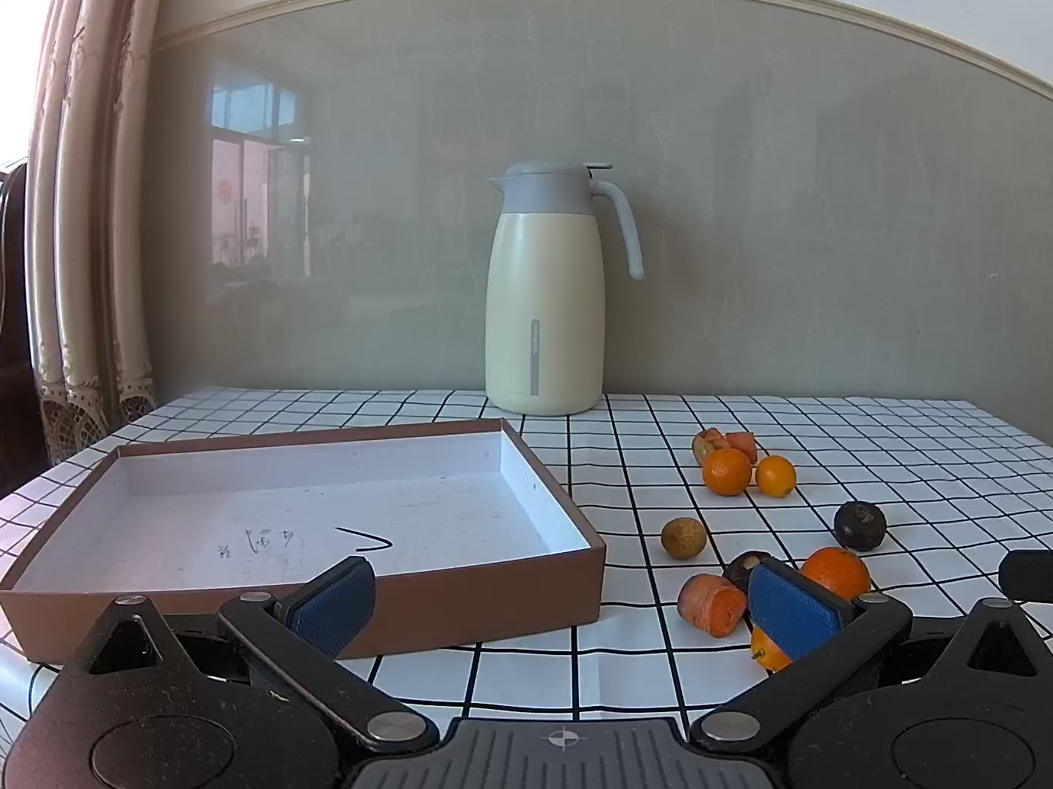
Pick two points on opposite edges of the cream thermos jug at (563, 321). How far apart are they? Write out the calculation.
Actual size ≈ 26.9 cm
Edges: (560, 413), (569, 165)
Apparent size = √((569 − 560)² + (413 − 165)²) = 248 px
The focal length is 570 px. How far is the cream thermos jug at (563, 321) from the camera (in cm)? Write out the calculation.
Depth = focal length × actual size / apparent size = 570 × 26.9 / 248 = 61.8 cm
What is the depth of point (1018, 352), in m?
0.719
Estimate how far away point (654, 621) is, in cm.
29.2
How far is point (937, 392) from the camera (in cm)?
74.0
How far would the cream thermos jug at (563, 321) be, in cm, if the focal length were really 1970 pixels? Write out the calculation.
Depth = focal length × actual size / apparent size = 1970 × 26.9 / 248 = 213.7 cm
